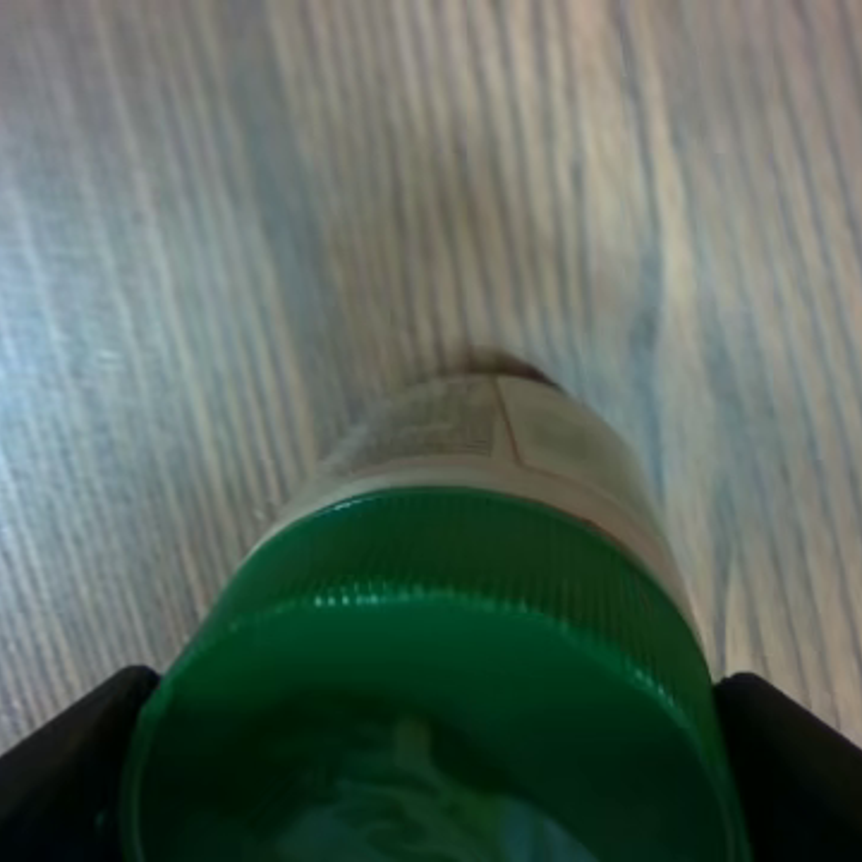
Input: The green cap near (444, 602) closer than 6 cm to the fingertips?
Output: yes
